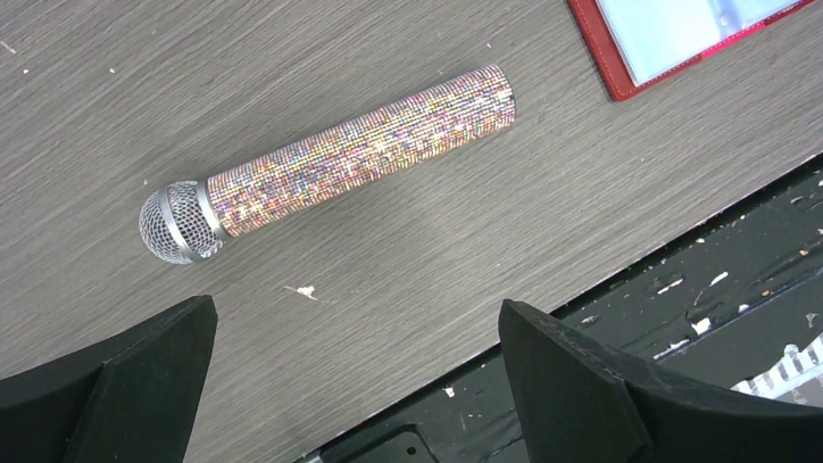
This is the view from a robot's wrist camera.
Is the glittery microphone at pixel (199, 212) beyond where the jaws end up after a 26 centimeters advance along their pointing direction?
nope
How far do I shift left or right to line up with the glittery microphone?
Around 9.0 centimeters left.
